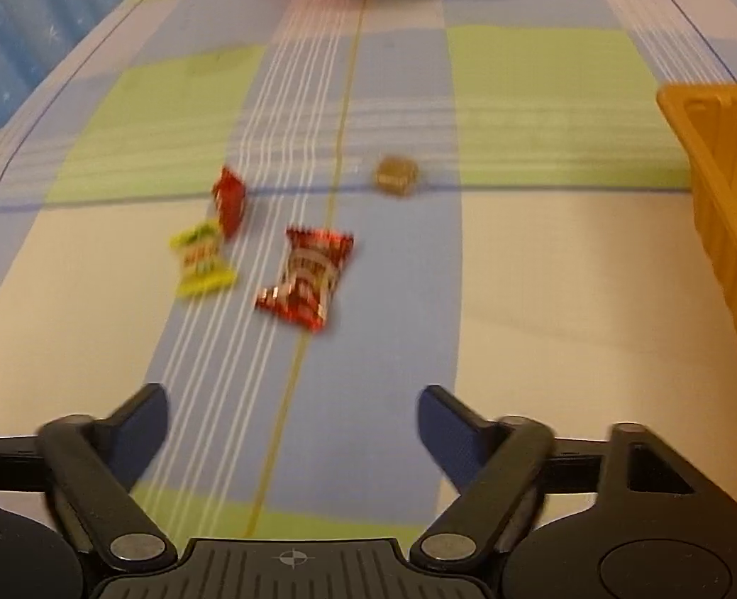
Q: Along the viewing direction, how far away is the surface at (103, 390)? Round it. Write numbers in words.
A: twenty-four centimetres
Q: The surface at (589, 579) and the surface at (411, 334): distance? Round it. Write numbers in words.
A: nineteen centimetres
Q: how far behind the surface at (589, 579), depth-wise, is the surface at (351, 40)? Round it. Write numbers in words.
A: thirty-three centimetres
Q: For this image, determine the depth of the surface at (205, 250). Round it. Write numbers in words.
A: twenty-seven centimetres
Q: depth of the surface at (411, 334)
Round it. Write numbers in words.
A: twenty-four centimetres
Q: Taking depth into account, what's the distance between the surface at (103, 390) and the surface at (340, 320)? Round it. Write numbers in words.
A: thirteen centimetres
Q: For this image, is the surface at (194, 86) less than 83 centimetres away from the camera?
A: yes
